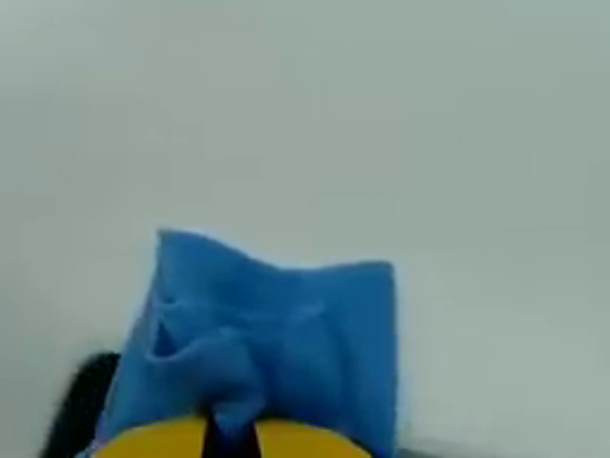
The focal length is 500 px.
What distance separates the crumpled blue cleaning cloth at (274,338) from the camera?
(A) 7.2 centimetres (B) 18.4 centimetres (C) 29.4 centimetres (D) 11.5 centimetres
(D)
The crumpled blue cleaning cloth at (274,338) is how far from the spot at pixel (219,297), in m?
0.019 metres
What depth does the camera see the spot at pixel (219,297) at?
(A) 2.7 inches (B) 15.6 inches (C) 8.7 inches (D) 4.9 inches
(D)
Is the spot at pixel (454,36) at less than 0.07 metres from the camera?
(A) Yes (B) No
(B)
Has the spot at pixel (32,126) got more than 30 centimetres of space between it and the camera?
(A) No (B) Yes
(A)
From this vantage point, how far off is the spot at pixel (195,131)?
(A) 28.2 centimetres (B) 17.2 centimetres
(B)
